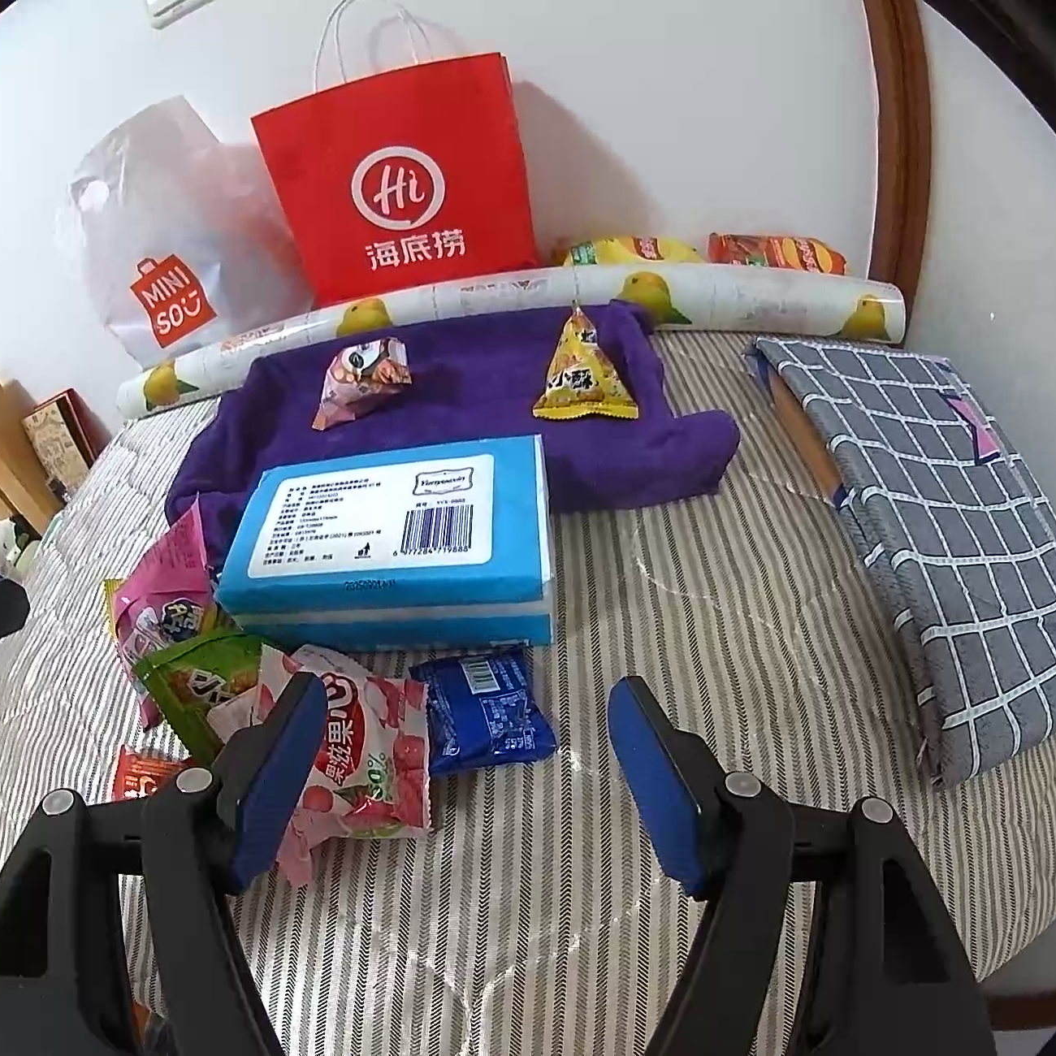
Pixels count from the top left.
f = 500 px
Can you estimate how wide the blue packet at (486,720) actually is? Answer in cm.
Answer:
4.3
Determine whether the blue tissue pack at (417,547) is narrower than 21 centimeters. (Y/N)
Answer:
Y.
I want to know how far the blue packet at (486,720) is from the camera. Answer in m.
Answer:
0.189
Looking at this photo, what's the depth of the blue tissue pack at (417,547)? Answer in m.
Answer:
0.206
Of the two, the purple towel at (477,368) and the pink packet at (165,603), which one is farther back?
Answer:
purple towel
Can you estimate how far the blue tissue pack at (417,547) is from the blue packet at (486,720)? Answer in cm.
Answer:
7.5
